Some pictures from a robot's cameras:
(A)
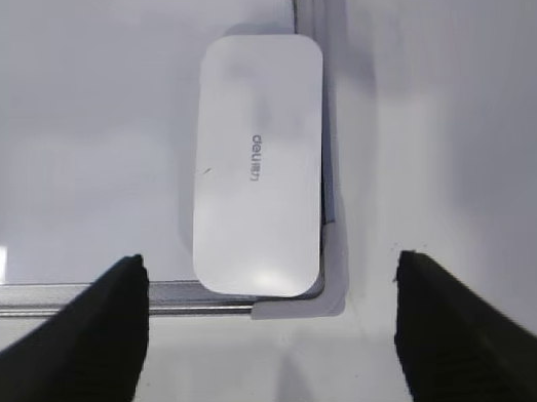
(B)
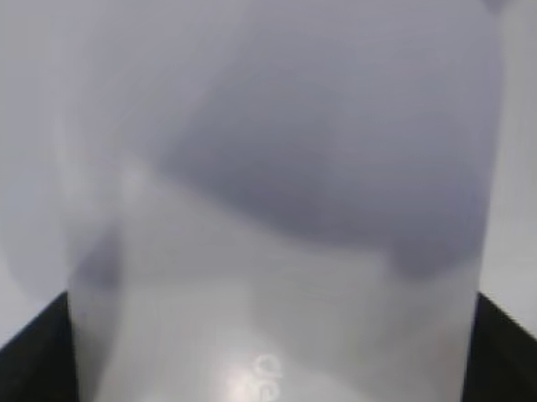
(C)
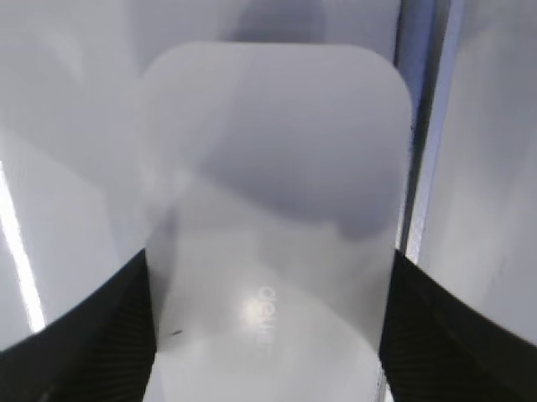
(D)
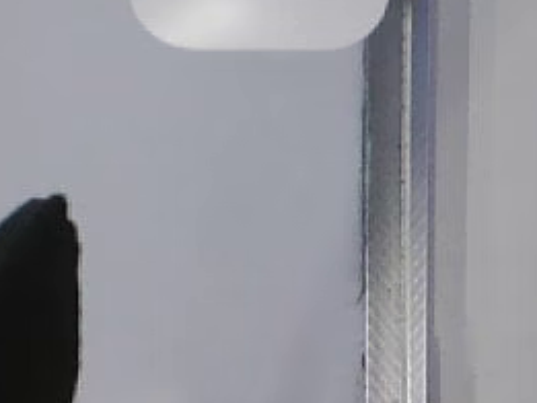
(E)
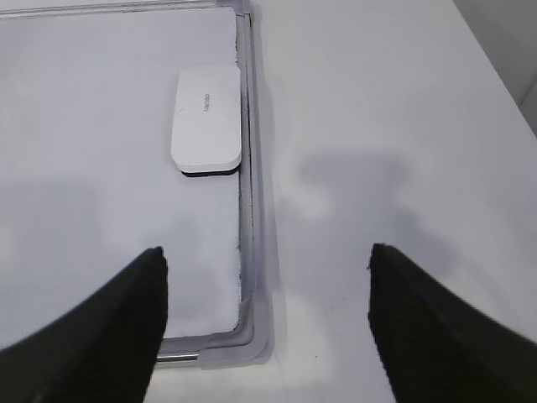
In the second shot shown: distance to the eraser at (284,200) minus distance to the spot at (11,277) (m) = -0.09
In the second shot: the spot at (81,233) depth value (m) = 0.10
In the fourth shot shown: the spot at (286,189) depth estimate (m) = 0.28
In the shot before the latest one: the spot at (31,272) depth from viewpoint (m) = 0.11
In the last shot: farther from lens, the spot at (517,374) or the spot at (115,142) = spot at (115,142)
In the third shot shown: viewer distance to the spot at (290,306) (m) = 0.11
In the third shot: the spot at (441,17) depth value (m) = 0.13
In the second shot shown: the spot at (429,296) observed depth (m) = 0.10
